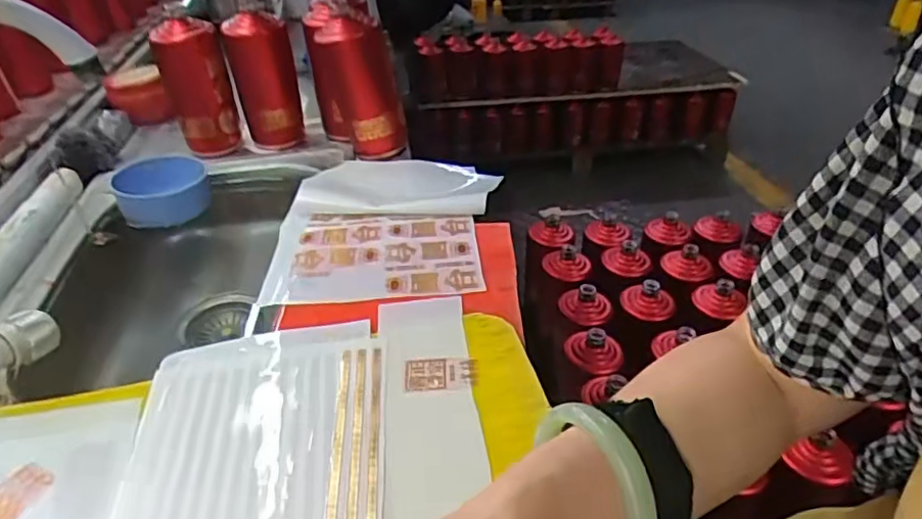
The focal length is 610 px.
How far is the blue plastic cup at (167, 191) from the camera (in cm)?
75.1
